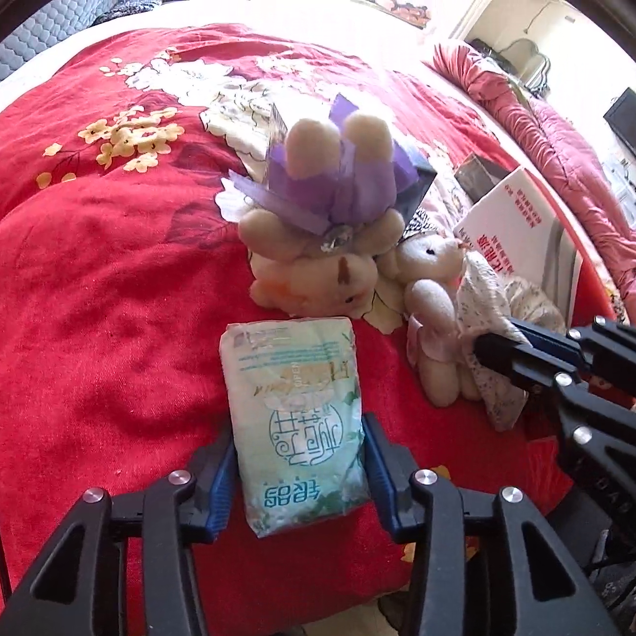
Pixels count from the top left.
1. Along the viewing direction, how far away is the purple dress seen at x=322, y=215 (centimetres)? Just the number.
9.7
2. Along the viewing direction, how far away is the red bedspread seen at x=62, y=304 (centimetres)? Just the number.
10.8
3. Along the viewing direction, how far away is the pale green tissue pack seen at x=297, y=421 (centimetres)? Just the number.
9.6
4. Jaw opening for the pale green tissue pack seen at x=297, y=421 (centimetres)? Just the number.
4.5
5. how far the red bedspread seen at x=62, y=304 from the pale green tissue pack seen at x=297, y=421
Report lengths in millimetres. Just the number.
122
